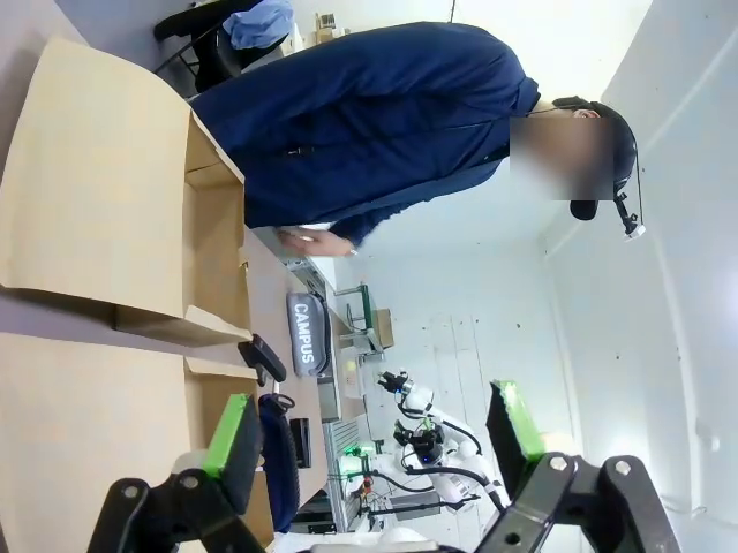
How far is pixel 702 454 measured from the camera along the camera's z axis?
1689mm

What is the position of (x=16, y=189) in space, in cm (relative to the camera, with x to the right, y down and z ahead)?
(-26.1, -6.9, 22.5)

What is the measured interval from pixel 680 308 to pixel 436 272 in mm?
2269

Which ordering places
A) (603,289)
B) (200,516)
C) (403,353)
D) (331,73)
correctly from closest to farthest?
1. (200,516)
2. (331,73)
3. (603,289)
4. (403,353)

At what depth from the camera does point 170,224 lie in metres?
0.35

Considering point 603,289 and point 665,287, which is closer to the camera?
point 665,287

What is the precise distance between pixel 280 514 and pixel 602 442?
3199 millimetres

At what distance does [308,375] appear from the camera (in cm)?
104.3

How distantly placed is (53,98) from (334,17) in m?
2.13

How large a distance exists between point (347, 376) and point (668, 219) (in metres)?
2.09

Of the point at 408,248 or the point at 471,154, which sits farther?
the point at 408,248

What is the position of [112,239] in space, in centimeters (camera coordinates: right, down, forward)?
(-20.4, -3.5, 28.9)

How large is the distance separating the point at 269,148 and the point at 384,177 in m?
0.23

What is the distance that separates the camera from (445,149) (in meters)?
0.76

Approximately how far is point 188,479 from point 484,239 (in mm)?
3878

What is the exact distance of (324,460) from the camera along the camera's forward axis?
3.662ft

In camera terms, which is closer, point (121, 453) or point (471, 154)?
point (121, 453)

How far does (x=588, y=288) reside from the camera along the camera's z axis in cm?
306.2

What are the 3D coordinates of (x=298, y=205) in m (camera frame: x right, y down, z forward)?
(-0.141, -0.153, 0.815)

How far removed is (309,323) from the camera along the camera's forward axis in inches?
42.26

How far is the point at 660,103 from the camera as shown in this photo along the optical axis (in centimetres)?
187.0

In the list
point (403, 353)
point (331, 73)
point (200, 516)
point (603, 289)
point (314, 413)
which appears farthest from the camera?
point (403, 353)

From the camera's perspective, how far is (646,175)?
216.7 centimetres
